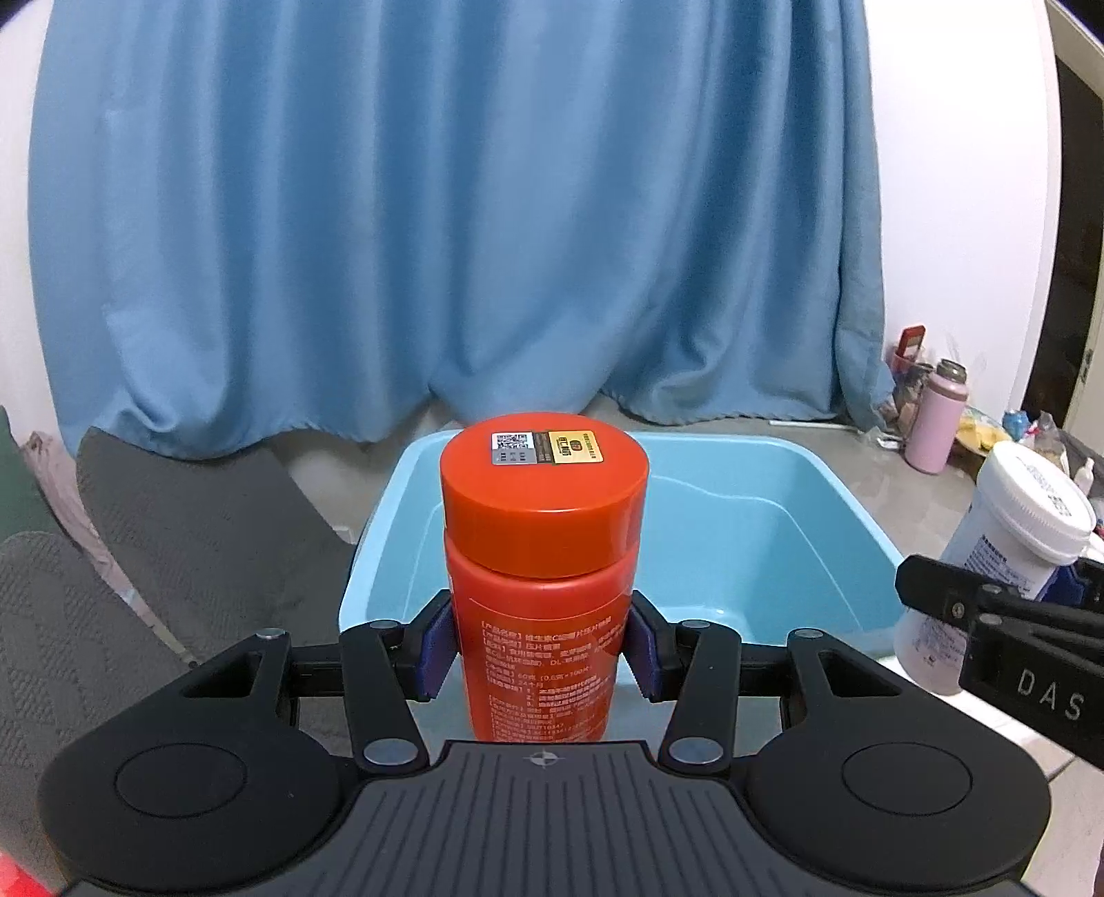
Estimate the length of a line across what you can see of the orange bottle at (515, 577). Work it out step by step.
Real size ≈ 3.9 cm
Edges: (449, 577), (633, 577)
Apparent size = 633 - 449 = 184 px
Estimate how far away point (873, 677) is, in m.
0.074
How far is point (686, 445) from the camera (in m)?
0.389
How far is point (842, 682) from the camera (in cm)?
8.2
